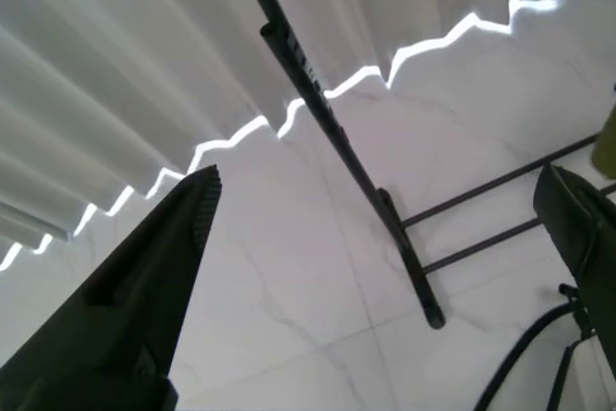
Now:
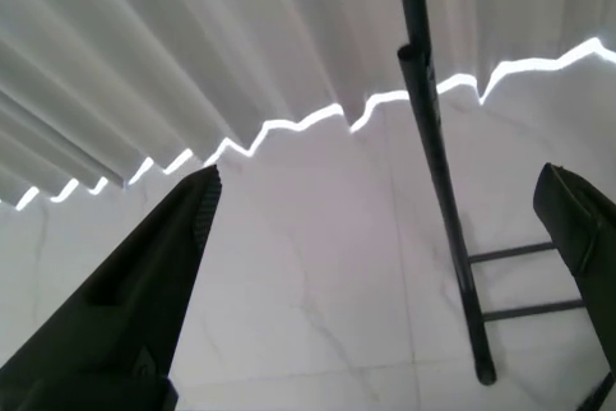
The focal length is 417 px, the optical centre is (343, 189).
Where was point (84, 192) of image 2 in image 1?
[28, 254]
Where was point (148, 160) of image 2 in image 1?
[90, 206]
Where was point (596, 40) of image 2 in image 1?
[472, 14]
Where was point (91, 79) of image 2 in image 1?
[14, 136]
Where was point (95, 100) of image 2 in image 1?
[22, 156]
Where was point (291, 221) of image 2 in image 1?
[239, 231]
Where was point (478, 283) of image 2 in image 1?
[415, 243]
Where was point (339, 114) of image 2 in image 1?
[265, 124]
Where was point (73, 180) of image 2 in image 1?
[15, 244]
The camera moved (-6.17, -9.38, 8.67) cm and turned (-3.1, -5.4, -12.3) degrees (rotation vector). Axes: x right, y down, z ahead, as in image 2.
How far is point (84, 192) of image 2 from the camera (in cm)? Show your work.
Match in image 1: (28, 254)
Lens distortion: small
Corrected for the turn = (28, 254) rotated by (3.1, 5.4, 12.3) degrees = (83, 168)
Disparity in y = 168 - 192 = -24 px
Pixels from centre = 168 - 189 = -21 px
Depth = (focal length * move down - pixels from centre * move ahead) / disparity = (417 * (-9.38) - (-21) * 8.67) / (-24) = (-3911.46 - (-182.07)) / (-24) = -3729.39 / (-24) = 155.4 cm
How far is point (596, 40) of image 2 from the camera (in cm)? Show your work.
Match in image 1: (472, 14)
Lens distortion: small
Corrected for the turn = (472, 14) rotated by (3.1, 5.4, 12.3) degrees = (559, 18)
Disparity in x = 559 - 596 = -37 px
Pixels from centre = 559 - 343 = 216 px
Depth = (focal length * move right - pixels from centre * move ahead) / disparity = (417 * (-6.17) - 216 * 8.67) / (-37) = (-2572.89 - 1872.72) / (-37) = -4445.61 / (-37) = 120.2 cm
